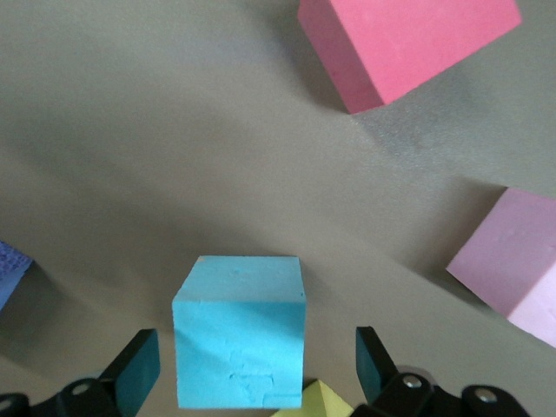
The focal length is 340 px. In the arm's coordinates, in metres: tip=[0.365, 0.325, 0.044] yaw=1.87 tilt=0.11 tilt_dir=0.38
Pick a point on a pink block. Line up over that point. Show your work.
Pink block: at (506, 262)
Going straight down, the gripper lands at: (257, 332)
Gap right in the image ≈ 0.130 m
Gap up in the image ≈ 0.028 m
Image right, in the arm's axes = (cos(yaw), sin(yaw)) = (cos(1.87), sin(1.87)) = (-0.295, 0.956)
Image up, in the arm's axes = (-sin(yaw), cos(yaw)) = (-0.956, -0.295)
Move = gap right · image right + gap up · image up = 0.130 · (-0.295, 0.956) + 0.028 · (-0.956, -0.295) = (-0.065, 0.116) m
Target = tip + move = (0.365, 0.325) + (-0.065, 0.116) = (0.300, 0.441) m
Distance to move = √((-0.065)² + 0.116²) = 0.133 m
Lined up to begin with (within 0.02 m)? 0.133 ≥ 0.02, so no
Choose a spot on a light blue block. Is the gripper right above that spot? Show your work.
Light blue block: at (238, 306)
Going straight down, the gripper lands at: (257, 332)
Gap right in the image ≈ -0.008 m
Gap up in the image ≈ 0.018 m
Image right, in the arm's axes = (cos(yaw), sin(yaw)) = (cos(1.87), sin(1.87)) = (-0.295, 0.956)
Image up, in the arm's axes = (-sin(yaw), cos(yaw)) = (-0.956, -0.295)
Move = gap right · image right + gap up · image up = -0.008 · (-0.295, 0.956) + 0.018 · (-0.956, -0.295) = (-0.015, -0.013) m
Target = tip + move = (0.365, 0.325) + (-0.015, -0.013) = (0.350, 0.312) m
Distance to move = √((-0.015)² + (-0.013)²) = 0.01985 m
Lined up (within 0.02 m)? 0.01985 < 0.02, so yes
